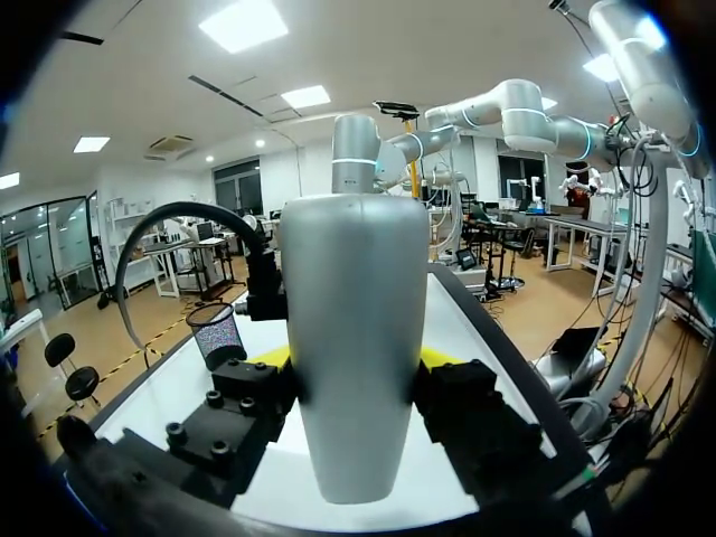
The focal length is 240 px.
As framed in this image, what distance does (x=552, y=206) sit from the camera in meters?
3.442

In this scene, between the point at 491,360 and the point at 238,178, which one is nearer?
the point at 491,360

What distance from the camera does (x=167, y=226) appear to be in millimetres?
2845

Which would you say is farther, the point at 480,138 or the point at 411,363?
the point at 480,138

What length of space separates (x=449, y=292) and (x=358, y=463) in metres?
0.559

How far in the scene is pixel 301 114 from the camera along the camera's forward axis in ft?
11.146

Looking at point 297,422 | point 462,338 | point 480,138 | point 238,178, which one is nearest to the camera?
point 297,422

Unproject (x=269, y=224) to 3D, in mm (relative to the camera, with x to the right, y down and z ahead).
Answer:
(-2032, -859, 5135)

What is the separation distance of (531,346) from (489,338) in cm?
144.0

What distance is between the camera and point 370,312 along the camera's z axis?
73 mm

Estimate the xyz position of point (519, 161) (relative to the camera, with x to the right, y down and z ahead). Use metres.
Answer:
(4.014, -2.477, 4.458)

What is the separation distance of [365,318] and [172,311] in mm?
3276

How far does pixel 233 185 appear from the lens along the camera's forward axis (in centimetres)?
537.5

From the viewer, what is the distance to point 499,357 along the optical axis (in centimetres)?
30.8

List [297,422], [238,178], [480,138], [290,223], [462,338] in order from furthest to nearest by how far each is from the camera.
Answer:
[238,178]
[480,138]
[462,338]
[297,422]
[290,223]

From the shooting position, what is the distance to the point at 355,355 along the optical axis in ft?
0.245

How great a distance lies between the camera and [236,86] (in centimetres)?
200.3

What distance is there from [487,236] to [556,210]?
9.910 feet

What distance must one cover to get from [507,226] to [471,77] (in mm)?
2089

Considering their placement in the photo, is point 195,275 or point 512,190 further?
point 512,190

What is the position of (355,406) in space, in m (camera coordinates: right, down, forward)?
(-0.001, 0.055, 0.078)

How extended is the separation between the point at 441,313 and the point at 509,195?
551.9cm

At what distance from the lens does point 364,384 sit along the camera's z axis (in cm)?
7.6
